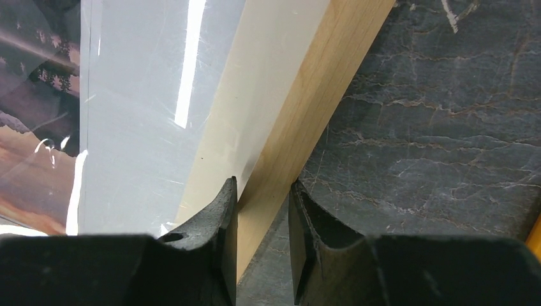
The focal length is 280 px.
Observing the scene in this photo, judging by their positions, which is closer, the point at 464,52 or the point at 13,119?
the point at 464,52

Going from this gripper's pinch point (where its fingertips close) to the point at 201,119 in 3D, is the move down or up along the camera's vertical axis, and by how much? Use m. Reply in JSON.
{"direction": "up", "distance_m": 0.036}

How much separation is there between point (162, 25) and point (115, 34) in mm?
26

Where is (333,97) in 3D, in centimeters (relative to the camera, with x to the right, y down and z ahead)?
(2.8, -2.5, 12.1)

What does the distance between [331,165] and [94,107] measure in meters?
0.14

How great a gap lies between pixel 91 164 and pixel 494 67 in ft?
0.75

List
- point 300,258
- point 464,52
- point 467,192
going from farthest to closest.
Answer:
point 467,192
point 464,52
point 300,258

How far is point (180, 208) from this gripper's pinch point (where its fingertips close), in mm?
72

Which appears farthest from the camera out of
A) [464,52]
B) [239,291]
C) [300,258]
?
[239,291]

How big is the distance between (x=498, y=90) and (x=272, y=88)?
0.334 ft

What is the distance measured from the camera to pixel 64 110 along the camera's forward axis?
0.540 ft

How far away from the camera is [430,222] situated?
15.9cm

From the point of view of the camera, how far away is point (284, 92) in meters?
0.14

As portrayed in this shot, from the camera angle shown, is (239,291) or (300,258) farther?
(239,291)

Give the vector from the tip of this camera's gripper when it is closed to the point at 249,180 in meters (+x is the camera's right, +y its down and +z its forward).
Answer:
(-0.009, -0.003, -0.010)

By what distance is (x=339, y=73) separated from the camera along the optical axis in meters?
0.12

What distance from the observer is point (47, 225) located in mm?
222

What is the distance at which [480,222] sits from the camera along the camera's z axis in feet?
0.50

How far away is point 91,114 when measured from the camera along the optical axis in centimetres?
16.3

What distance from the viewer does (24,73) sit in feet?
0.52

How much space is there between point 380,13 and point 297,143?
0.06 metres

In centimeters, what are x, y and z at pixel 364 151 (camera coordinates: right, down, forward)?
(5.1, -0.1, 14.6)

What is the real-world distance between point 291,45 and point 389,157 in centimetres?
7.7

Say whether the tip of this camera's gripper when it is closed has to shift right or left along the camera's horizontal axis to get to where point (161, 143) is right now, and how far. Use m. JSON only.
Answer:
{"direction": "left", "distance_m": 0.063}

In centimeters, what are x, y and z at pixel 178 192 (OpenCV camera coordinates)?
(-5.9, 2.5, 18.0)

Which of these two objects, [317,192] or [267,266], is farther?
[267,266]

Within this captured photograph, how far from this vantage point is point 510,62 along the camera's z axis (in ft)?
0.38
